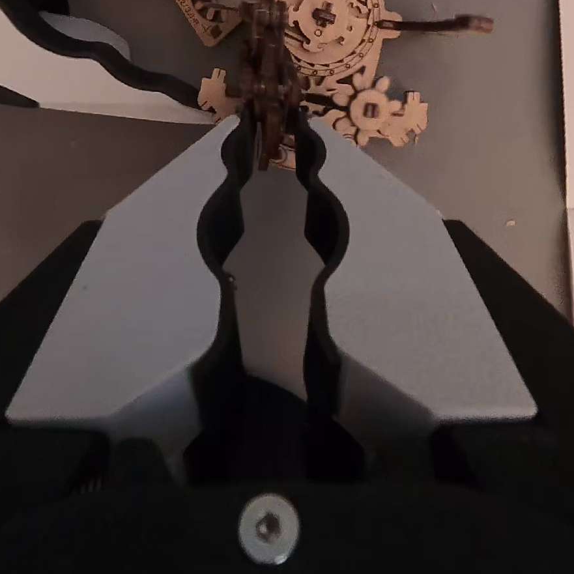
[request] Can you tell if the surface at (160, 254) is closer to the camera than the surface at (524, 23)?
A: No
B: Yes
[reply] B: Yes
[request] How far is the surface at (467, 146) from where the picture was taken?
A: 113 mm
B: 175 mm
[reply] B: 175 mm
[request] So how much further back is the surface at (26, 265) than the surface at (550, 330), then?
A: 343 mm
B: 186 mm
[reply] B: 186 mm
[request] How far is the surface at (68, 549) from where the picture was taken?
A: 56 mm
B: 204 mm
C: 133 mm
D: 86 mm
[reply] A: 56 mm
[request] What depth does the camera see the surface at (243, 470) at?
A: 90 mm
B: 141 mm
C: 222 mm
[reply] C: 222 mm
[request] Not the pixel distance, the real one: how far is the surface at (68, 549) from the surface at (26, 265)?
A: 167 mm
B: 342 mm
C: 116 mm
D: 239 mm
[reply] D: 239 mm
